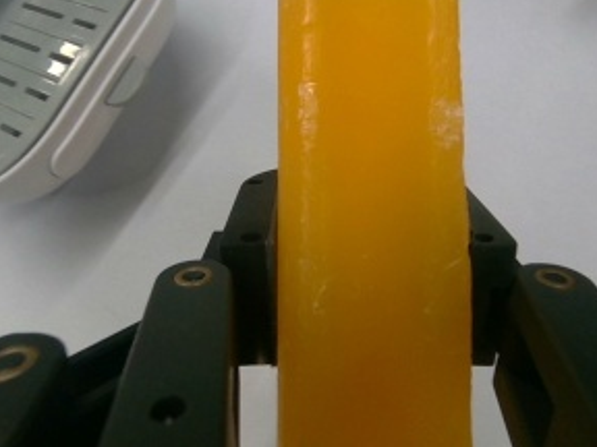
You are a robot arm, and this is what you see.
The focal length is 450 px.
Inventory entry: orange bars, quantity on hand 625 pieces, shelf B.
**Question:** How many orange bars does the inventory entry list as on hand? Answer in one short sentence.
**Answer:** The entry lists 625 pieces on hand.

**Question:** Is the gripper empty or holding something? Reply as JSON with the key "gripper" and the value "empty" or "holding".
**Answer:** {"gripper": "holding"}

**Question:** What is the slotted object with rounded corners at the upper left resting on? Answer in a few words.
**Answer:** On a pale, plain surface

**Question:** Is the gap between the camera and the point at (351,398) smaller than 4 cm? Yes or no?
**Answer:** No

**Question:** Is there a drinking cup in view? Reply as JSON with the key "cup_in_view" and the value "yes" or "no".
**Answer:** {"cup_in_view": "no"}

